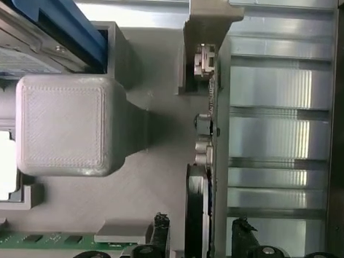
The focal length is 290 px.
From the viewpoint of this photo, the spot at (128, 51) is 217 millimetres away.
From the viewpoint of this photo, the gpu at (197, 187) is 146 millimetres away.
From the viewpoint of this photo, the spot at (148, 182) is 221 millimetres away.
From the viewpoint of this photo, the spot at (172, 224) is 220 millimetres away.
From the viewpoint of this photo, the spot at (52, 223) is 223 millimetres away.
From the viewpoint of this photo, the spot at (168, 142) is 221 millimetres away.
